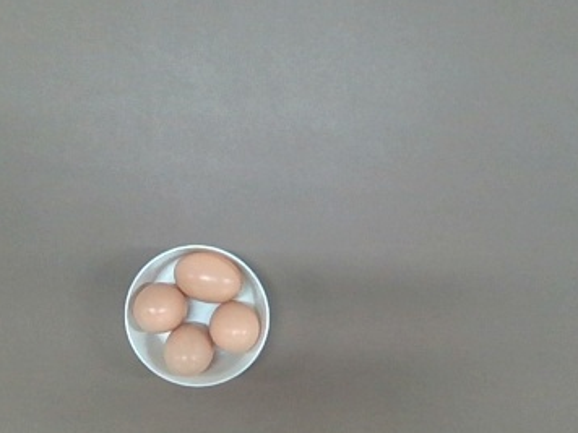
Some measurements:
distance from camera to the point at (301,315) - 55.8 cm
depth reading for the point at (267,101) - 54.6 cm
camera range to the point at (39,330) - 54.8 cm
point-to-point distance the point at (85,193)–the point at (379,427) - 33.8 cm
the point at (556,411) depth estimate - 57.3 cm
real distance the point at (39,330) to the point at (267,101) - 28.7 cm
